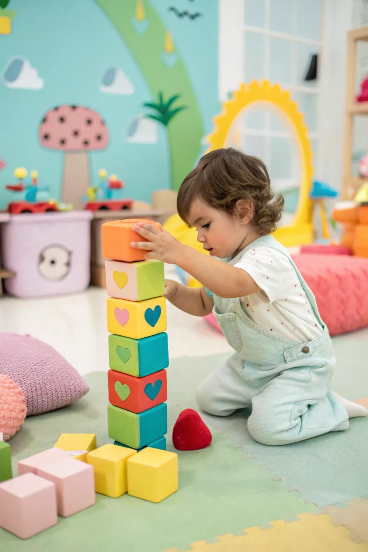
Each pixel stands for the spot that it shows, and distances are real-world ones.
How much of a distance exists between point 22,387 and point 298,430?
54 centimetres

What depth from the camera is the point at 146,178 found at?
285 centimetres

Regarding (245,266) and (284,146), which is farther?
(284,146)

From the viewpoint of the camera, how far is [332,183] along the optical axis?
3.67 m

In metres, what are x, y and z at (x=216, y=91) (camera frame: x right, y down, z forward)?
(0.19, -1.07, 3.03)

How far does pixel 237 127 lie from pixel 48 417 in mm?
2083

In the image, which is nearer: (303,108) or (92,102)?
(92,102)

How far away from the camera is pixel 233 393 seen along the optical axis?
3.52 ft

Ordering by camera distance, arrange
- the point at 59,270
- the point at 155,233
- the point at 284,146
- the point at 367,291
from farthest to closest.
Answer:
the point at 284,146 → the point at 59,270 → the point at 367,291 → the point at 155,233

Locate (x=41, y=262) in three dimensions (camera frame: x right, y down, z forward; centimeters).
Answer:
(-61, -6, 226)

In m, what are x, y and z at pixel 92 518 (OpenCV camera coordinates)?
(-0.13, 0.34, 0.73)

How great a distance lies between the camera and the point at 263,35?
324 cm

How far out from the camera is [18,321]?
186 centimetres

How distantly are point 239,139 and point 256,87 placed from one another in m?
0.31

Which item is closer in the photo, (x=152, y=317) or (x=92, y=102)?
(x=152, y=317)

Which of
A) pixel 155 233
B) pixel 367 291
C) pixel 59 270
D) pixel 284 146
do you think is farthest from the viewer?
pixel 284 146

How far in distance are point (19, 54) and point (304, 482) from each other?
2.25m

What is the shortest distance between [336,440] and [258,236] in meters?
0.41

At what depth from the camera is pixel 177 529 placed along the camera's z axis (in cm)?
70

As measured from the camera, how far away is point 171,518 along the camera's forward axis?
0.73 meters

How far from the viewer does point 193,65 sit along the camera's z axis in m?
2.91

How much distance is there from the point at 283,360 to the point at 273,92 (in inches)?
86.1

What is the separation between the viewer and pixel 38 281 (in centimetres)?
227
